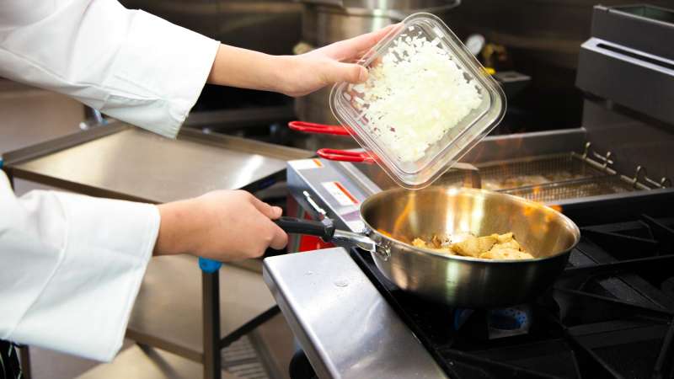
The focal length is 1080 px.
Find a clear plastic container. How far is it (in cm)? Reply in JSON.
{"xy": [451, 138], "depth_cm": 135.7}
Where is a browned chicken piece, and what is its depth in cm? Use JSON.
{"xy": [505, 253], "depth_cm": 120.5}
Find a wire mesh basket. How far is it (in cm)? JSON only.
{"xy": [574, 189], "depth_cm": 155.2}
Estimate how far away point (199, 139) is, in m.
2.007
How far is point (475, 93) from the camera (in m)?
1.355
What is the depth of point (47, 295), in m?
1.139
